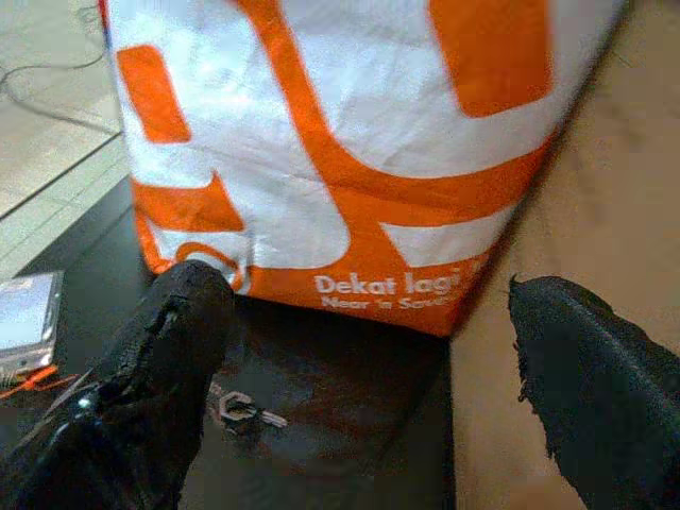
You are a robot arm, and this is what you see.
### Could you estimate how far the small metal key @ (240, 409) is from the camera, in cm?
The small metal key @ (240, 409) lies at roughly 26.5 cm from the camera.

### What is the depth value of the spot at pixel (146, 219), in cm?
The spot at pixel (146, 219) is at a depth of 30.5 cm.

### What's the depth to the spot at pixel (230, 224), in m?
From the lens, the spot at pixel (230, 224) is about 0.275 m away.

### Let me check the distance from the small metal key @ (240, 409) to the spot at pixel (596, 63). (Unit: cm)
Measured point to point, the small metal key @ (240, 409) and the spot at pixel (596, 63) are 26.4 cm apart.

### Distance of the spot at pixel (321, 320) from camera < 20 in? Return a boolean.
true

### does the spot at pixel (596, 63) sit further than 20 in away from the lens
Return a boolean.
false

